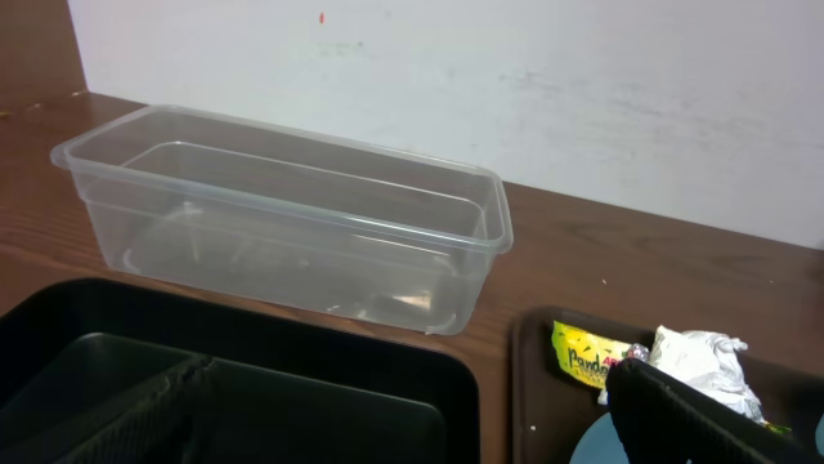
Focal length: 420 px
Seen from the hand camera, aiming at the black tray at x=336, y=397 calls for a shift down.
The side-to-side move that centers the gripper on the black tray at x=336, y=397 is 5.0 centimeters left.
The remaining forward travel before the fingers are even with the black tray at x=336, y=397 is 12.3 centimeters.
